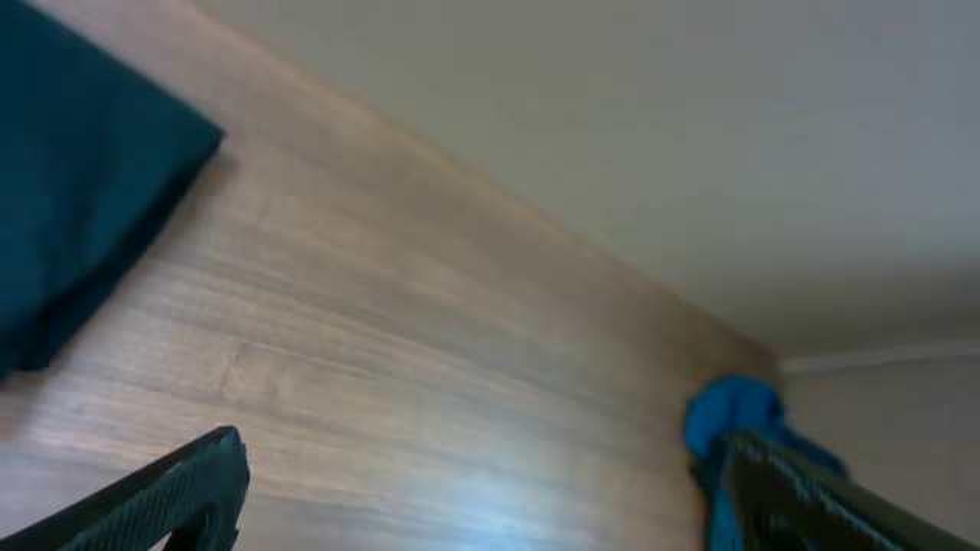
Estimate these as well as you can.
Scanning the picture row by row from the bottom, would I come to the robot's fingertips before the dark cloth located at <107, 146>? Yes.
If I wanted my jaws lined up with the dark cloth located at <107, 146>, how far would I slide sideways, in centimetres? Just about 24.9 cm left.
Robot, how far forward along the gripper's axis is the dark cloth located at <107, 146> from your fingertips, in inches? Still 10.0 in.
